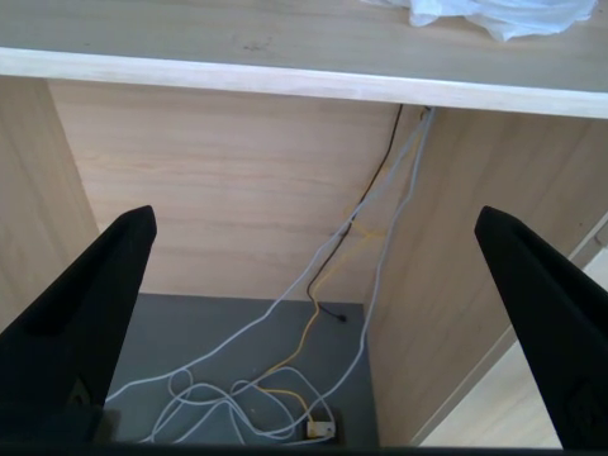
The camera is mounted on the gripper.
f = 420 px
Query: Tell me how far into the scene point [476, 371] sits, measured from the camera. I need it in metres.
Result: 0.613 m or so.
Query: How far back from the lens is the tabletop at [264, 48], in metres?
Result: It's roughly 0.289 m from the lens.
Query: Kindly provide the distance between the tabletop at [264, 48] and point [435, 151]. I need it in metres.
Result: Roughly 0.583 m.
